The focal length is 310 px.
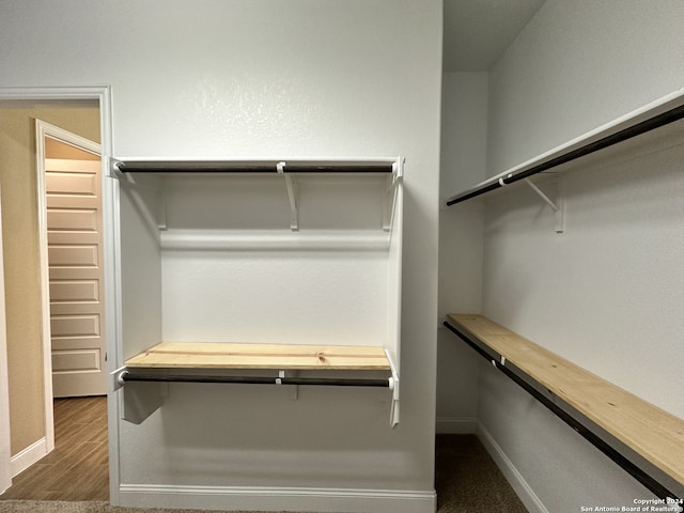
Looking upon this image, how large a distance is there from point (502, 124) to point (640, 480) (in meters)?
1.95

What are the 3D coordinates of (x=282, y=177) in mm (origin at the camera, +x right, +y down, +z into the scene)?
(-299, -395, 1575)

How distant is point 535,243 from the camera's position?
5.40ft

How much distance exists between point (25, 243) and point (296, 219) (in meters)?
1.88

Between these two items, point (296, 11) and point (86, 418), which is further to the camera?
point (86, 418)

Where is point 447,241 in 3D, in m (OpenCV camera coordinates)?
(0.77, -0.11, 2.28)

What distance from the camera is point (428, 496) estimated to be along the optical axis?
1606 mm

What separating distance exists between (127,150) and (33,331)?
4.91ft

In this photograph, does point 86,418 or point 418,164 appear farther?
point 86,418

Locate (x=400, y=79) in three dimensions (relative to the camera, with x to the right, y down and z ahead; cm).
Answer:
(29, -88, 156)

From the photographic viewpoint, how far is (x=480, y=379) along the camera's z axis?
2.30 metres

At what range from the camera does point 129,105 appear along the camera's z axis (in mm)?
1585

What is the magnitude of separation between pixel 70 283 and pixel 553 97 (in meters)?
3.93

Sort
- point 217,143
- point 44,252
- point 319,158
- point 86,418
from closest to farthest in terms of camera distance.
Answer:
1. point 319,158
2. point 217,143
3. point 44,252
4. point 86,418

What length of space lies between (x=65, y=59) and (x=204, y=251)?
3.86ft

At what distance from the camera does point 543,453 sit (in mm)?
1545

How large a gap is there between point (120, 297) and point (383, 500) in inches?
64.3

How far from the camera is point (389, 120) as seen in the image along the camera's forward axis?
1572 mm

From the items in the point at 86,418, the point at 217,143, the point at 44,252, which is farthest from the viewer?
the point at 86,418

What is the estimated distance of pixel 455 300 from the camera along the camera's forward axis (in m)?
2.29

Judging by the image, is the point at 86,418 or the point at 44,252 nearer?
the point at 44,252

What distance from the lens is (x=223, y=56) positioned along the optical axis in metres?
1.58

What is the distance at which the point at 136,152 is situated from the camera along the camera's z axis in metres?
1.60
